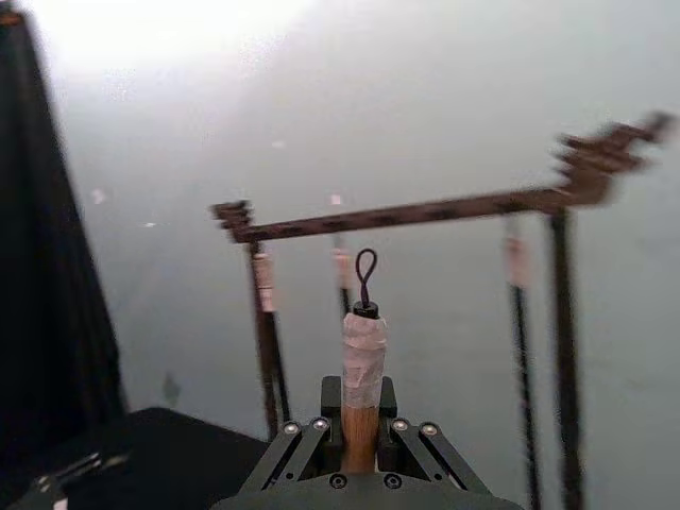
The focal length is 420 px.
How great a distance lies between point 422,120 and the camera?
1.386 feet

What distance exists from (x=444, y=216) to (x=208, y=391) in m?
0.627

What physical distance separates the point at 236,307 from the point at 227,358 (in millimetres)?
100

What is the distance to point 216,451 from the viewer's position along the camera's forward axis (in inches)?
25.77

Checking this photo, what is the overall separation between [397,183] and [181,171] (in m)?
0.394

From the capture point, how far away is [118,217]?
824mm

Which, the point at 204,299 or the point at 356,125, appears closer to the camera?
the point at 356,125

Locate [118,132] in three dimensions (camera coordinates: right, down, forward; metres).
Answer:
(-0.407, -0.229, 0.771)

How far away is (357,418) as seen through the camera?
0.132 metres

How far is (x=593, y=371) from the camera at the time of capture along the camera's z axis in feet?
1.201

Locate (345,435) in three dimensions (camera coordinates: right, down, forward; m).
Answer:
(0.003, 0.059, 0.136)

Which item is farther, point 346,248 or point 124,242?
point 124,242

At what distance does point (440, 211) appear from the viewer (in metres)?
0.254

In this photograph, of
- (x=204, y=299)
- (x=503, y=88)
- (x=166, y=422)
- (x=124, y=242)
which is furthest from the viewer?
(x=124, y=242)

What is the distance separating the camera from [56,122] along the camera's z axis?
2.980 ft

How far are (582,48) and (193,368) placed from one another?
72.7cm

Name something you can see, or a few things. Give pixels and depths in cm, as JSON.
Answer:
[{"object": "handle", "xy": [361, 367], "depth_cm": 12.6}]

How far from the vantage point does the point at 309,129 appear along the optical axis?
50.7cm
